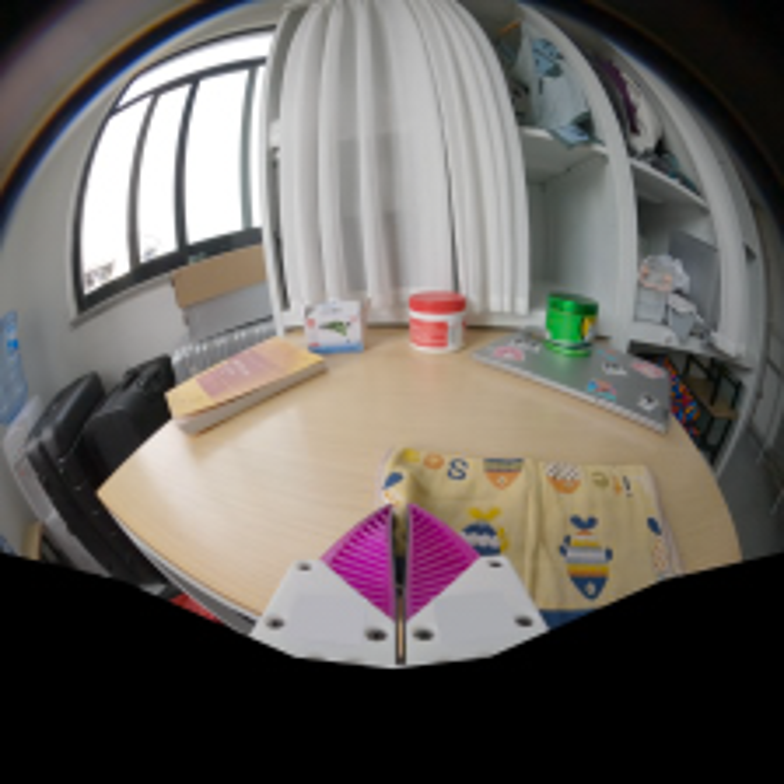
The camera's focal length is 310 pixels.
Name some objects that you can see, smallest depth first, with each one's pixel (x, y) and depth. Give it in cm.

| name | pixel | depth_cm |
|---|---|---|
| yellow patterned cloth | [579, 537] | 17.4 |
| gray laptop | [610, 379] | 34.9 |
| green container | [572, 316] | 40.1 |
| yellow book | [274, 365] | 45.5 |
| white jar with red lid | [435, 320] | 47.3 |
| small white box | [341, 327] | 51.9 |
| cardboard box | [225, 292] | 78.6 |

